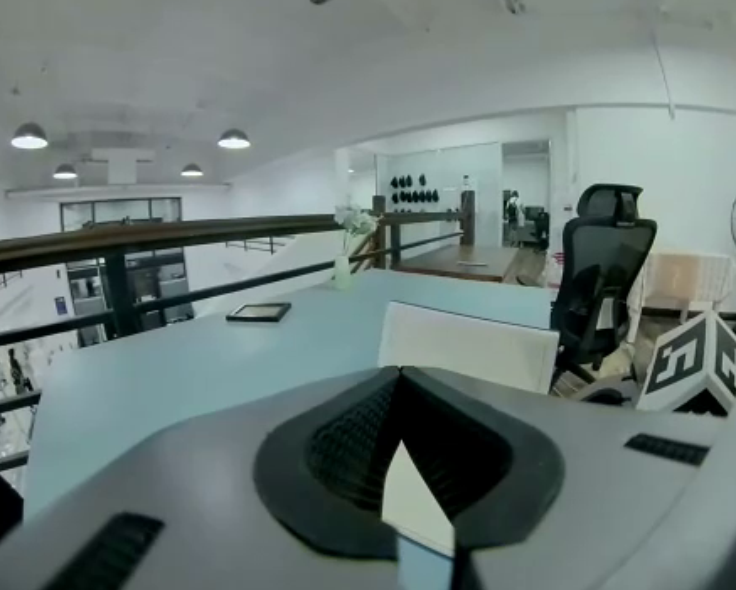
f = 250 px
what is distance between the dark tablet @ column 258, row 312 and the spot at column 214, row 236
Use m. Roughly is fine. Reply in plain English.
The real-world distance between the dark tablet @ column 258, row 312 and the spot at column 214, row 236 is approximately 0.3 m.
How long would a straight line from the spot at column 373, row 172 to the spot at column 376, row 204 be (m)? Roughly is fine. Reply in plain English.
As the crow flies, the spot at column 373, row 172 to the spot at column 376, row 204 is 1.9 m.
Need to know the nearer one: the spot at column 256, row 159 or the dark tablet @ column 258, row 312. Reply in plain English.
Between the spot at column 256, row 159 and the dark tablet @ column 258, row 312, the one more in the foreground is the dark tablet @ column 258, row 312.
